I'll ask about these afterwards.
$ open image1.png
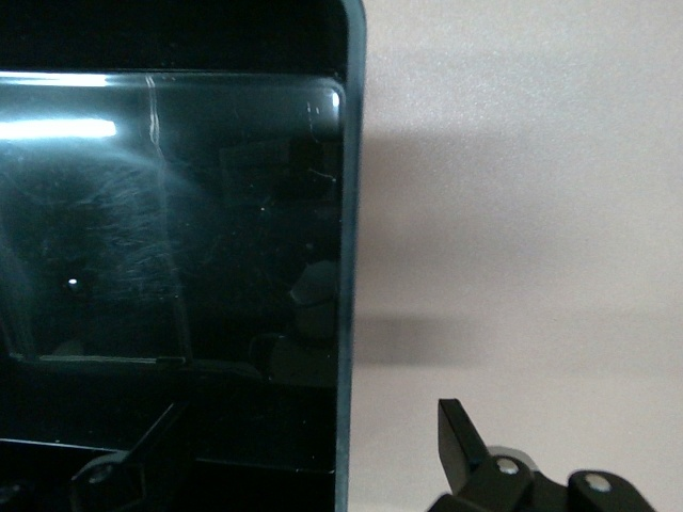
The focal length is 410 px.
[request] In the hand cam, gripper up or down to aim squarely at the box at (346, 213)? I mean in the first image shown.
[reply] up
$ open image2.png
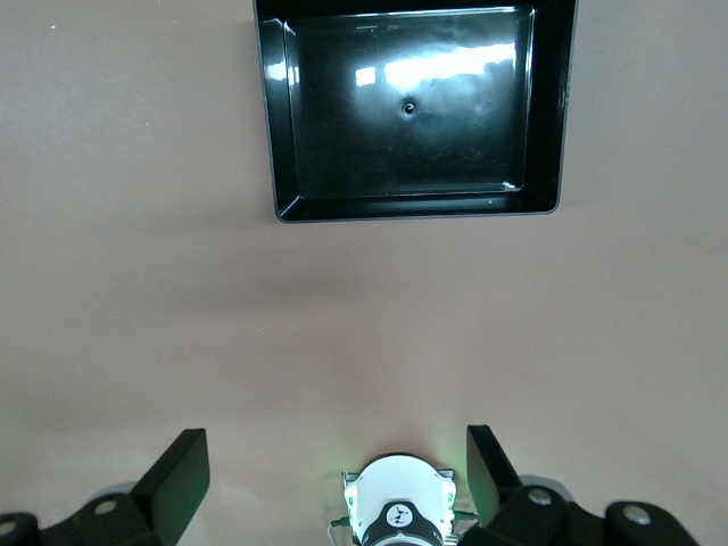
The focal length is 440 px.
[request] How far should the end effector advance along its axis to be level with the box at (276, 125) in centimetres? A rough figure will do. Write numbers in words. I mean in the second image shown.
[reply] thirty-nine centimetres
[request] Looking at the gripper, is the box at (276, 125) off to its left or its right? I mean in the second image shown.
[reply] left
